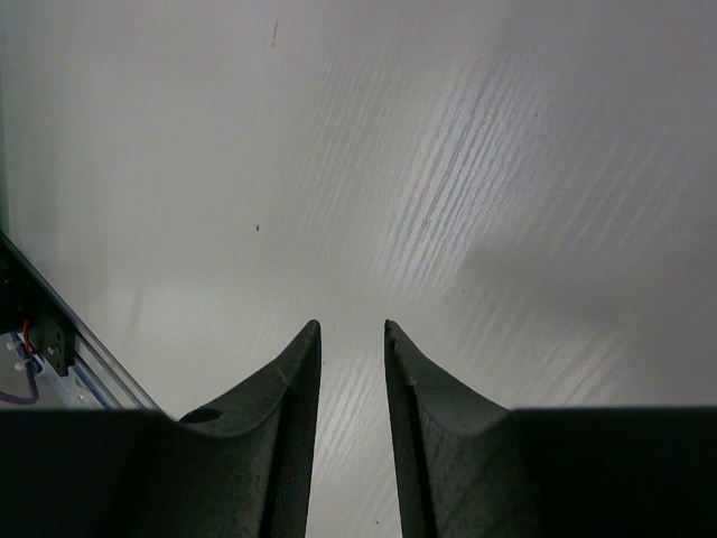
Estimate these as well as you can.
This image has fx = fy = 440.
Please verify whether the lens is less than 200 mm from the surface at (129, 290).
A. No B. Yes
A
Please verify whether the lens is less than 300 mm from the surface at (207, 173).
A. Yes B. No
A
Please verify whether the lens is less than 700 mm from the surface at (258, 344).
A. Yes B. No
A
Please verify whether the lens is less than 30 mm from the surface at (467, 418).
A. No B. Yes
A
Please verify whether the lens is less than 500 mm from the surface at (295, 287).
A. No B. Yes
B
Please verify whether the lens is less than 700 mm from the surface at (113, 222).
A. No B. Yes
B
